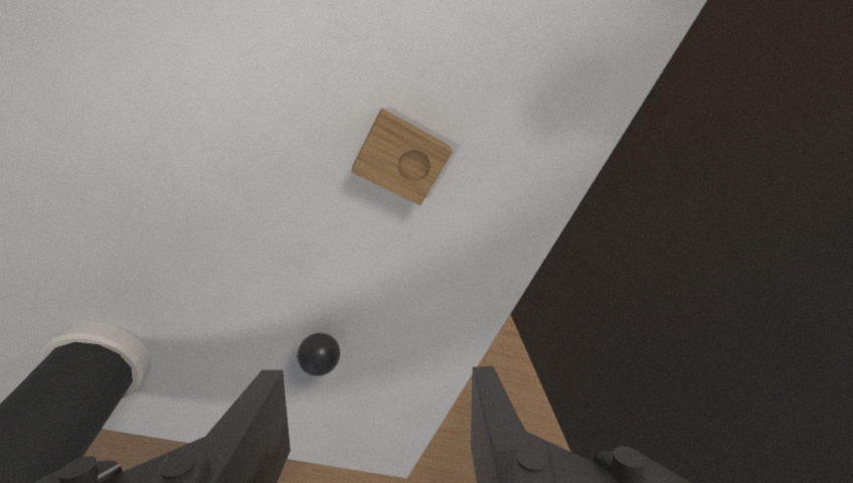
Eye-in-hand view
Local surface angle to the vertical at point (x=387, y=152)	90°
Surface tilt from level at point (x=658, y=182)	90°
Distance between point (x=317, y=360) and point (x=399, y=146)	9 inches
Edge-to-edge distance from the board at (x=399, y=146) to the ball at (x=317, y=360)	7 inches
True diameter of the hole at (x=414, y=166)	1 inch
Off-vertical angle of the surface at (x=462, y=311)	90°
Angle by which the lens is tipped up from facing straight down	29°
